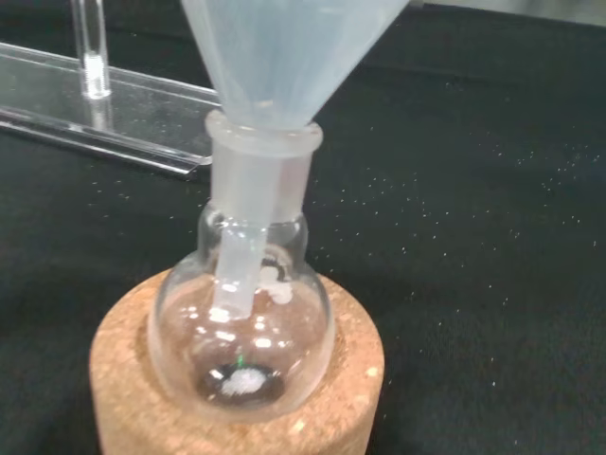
Of the two, the point at [501, 280] and the point at [592, 60], the farther is the point at [592, 60].
Of the two, the point at [392, 289] and the point at [16, 335], the farther is the point at [392, 289].
Of the two, the point at [518, 262] and the point at [111, 340], the farther is the point at [518, 262].
The estimated distance from the point at [111, 340] to the point at [501, 280] is six inches.
